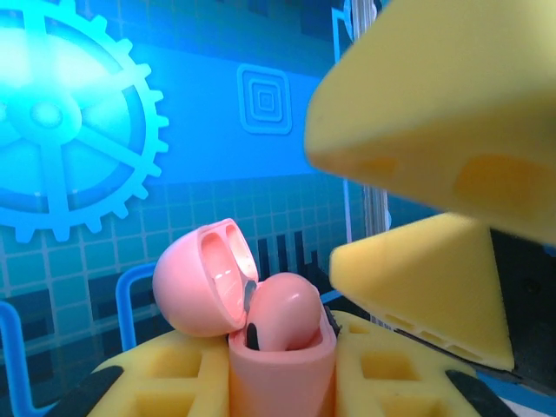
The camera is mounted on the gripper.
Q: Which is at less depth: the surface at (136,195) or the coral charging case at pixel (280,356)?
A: The coral charging case at pixel (280,356).
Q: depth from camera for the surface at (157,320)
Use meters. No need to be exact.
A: Around 0.47 m.
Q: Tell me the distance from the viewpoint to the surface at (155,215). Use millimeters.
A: Around 469 mm.
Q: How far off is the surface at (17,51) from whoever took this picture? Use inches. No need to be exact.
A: Around 15 in.
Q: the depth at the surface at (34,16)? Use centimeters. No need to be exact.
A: Around 38 cm.
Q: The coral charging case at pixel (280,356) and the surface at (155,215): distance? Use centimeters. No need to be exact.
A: Around 44 cm.
